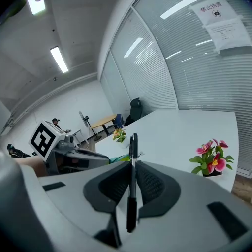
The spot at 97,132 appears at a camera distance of 136.3 in.
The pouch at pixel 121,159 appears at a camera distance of 7.2 in.
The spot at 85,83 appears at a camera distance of 116.8 in.
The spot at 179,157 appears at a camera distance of 10.9 in.
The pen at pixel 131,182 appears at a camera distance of 3.9 in.
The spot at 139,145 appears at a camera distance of 19.8 in.
